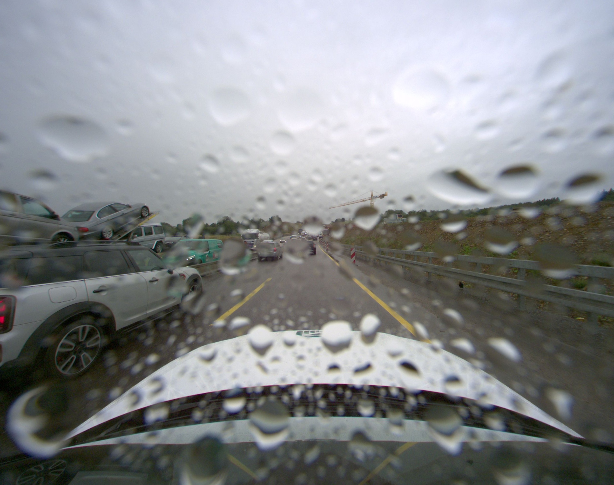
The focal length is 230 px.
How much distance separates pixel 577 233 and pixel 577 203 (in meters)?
5.85

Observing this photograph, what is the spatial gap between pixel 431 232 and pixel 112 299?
2655 cm

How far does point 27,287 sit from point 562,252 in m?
15.7

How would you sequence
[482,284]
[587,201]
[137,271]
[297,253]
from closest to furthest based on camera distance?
[137,271]
[482,284]
[587,201]
[297,253]

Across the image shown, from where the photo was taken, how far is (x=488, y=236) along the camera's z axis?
15.7m

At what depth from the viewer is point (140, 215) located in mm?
13166

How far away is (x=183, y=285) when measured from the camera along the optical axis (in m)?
4.90

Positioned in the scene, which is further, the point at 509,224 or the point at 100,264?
the point at 509,224

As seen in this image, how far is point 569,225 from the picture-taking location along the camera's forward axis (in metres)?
11.1

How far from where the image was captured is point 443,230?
22.7 metres

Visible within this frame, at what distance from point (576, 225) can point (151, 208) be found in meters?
22.3

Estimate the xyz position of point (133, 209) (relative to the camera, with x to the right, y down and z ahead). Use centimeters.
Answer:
(-934, -175, 1281)

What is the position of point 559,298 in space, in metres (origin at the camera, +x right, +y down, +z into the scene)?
(4.44, 0.97, 4.01)

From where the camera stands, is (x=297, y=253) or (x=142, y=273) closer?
(x=142, y=273)

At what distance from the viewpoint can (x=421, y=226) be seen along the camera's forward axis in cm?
2866

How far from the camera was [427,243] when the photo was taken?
22.2 m

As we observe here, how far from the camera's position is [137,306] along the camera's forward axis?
3752 millimetres

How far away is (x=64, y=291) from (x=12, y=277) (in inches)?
18.4

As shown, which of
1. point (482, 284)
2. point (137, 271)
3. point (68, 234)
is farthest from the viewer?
point (68, 234)

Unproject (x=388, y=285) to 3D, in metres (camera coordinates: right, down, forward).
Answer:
(2.84, 1.47, 8.03)

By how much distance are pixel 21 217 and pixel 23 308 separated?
28.1ft

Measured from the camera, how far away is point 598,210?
10858 millimetres
